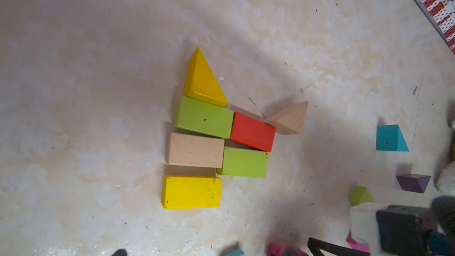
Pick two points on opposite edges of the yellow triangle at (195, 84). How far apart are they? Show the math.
True size ≈ 3.3 cm
Opposite edges: (183, 91), (214, 75)
Size in the image = √((214 - 183)² + (91 - 75)²) = 35 px
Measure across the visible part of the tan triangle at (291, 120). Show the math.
True size ≈ 3.3 cm
Opposite edges: (284, 108), (299, 133)
Size in the image = √((299 - 284)² + (133 - 108)²) = 29 px
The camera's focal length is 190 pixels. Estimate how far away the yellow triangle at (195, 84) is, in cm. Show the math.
Depth = focal length × true size / size in the image = 190 × 3.3 / 35 = 17.9 cm
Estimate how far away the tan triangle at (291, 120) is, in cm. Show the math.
Depth = focal length × true size / size in the image = 190 × 3.3 / 29 = 21.6 cm
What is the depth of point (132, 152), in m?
0.186
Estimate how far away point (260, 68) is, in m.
0.239
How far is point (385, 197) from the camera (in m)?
0.356
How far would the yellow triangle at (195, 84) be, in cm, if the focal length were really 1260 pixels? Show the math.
Depth = focal length × true size / size in the image = 1260 × 3.3 / 35 = 118.8 cm
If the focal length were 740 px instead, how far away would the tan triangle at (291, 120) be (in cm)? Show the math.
Depth = focal length × true size / size in the image = 740 × 3.3 / 29 = 84.2 cm
